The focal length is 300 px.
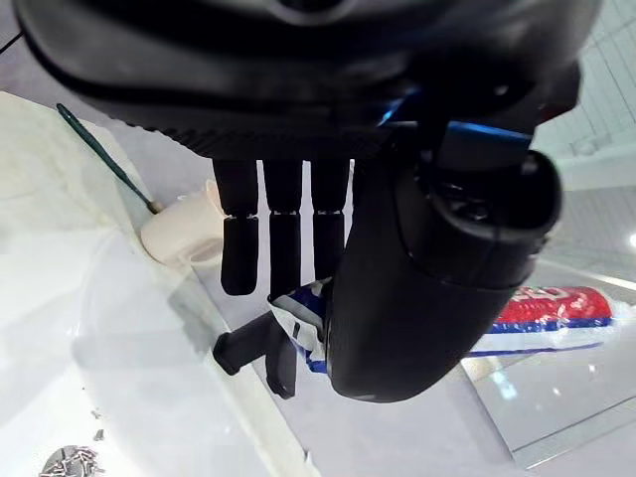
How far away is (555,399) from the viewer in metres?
0.48

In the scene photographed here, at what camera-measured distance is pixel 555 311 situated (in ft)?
0.46

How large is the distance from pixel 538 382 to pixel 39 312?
2.245ft

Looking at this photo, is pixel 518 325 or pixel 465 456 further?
pixel 465 456

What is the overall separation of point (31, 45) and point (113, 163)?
0.55 metres

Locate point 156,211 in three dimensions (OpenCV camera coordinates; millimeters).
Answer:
(-290, -66, 500)

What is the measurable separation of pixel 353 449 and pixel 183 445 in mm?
273

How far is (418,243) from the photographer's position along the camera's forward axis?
5.4 centimetres

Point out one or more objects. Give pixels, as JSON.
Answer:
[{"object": "cream cup", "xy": [181, 231]}]

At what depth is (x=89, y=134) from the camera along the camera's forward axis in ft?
1.56

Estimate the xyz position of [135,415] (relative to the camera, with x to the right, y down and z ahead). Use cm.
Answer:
(-26.0, 21.8, 39.9)

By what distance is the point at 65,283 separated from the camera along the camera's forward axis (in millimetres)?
340

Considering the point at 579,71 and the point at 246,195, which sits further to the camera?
the point at 246,195

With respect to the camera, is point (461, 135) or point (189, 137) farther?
point (189, 137)

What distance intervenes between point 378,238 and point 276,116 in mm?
30

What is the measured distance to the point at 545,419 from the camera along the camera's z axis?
1.590 feet

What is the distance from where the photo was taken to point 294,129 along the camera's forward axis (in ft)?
0.20

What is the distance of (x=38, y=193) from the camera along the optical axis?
0.35 meters
